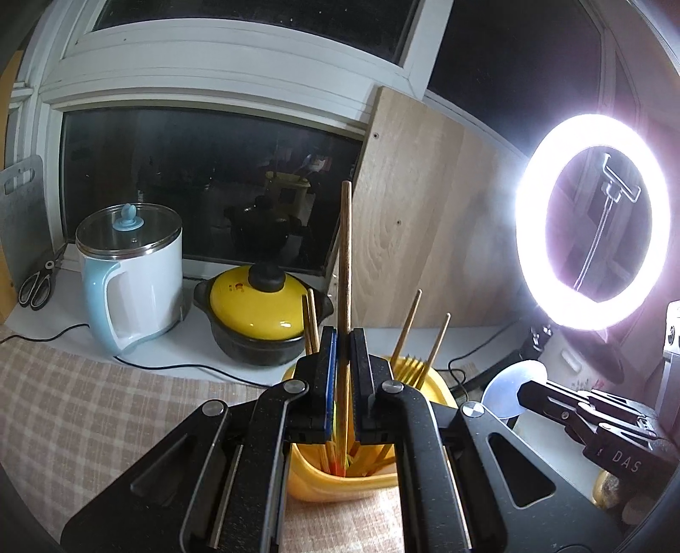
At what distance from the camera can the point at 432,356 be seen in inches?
8.81

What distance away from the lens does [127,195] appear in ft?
1.168

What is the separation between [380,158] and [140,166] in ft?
1.379

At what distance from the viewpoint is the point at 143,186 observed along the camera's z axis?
36.2 centimetres

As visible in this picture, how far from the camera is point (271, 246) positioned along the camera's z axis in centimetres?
50.1

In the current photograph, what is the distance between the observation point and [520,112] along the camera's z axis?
0.455 meters

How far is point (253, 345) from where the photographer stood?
0.945ft

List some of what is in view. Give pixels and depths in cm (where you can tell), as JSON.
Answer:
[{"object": "checked cloth", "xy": [106, 404]}, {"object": "gold fork", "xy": [409, 370], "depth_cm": 22.9}, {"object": "yellow holder", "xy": [340, 480], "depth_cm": 11.7}, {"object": "wooden chopstick", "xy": [344, 255]}]

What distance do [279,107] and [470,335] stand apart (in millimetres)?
620

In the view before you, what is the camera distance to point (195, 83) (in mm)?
259

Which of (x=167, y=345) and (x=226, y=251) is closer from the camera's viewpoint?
(x=167, y=345)

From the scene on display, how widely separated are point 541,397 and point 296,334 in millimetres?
272

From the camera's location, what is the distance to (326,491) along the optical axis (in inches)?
4.57

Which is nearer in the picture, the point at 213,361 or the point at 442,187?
the point at 213,361

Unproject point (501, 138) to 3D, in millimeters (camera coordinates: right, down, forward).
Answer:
(378, -311, 478)

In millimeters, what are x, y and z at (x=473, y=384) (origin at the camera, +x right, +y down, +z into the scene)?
(189, 165, 315)

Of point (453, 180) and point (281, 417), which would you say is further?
point (453, 180)

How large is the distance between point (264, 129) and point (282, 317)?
306 millimetres
